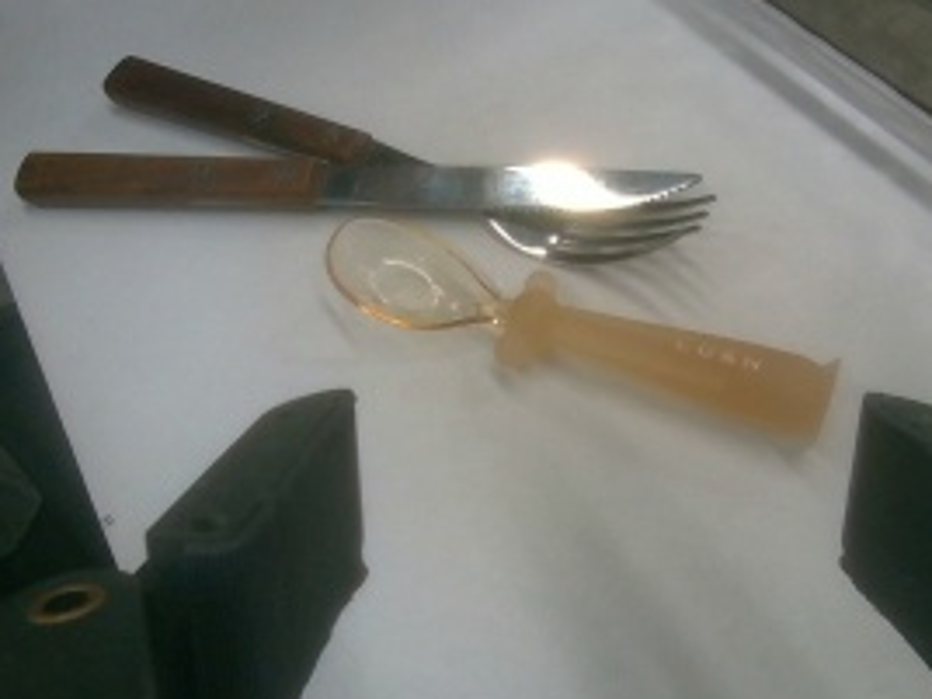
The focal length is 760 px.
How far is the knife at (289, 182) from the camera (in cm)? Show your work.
Actual size ≈ 19.8 cm
Endpoints: (19, 177), (679, 191)
Size in pixels = sqrt((679 - 19)^2 + (191 - 177)^2) = 660 px
Distance from the camera = focal length * actual size / size in pixels = 760 * 19.8 / 660 = 22.8 cm
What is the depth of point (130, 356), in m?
0.206
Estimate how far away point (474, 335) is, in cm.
19.9
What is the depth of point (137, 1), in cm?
27.6
